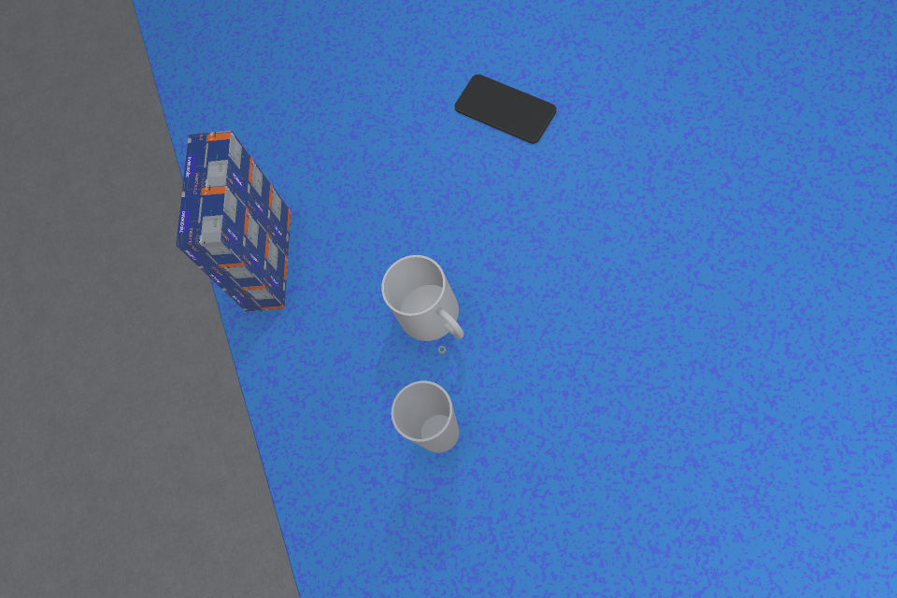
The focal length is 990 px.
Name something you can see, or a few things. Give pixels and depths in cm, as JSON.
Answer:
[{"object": "box", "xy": [234, 221], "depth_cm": 124.7}, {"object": "cup", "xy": [425, 416], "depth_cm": 130.2}]

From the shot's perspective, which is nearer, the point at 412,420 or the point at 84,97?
the point at 412,420

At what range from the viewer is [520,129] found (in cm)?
144.2

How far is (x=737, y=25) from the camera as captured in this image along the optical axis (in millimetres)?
1449

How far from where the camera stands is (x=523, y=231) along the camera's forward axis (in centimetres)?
139.1

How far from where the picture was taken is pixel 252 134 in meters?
1.54

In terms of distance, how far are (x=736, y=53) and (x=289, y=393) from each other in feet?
2.64

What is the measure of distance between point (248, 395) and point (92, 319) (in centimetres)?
131.9

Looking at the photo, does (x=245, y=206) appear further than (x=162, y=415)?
No

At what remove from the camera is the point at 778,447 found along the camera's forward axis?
4.006ft

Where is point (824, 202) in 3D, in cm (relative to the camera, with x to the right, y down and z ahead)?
(50.4, -13.0, 132.6)

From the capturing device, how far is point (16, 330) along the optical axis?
8.401ft

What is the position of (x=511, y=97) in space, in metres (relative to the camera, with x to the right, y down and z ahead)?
(0.093, -0.298, 1.465)

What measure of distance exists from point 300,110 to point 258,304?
13.08 inches

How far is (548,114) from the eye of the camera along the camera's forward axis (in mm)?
1443

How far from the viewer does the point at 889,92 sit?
1.37m

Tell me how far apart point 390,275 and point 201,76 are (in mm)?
545

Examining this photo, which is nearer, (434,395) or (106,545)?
(434,395)
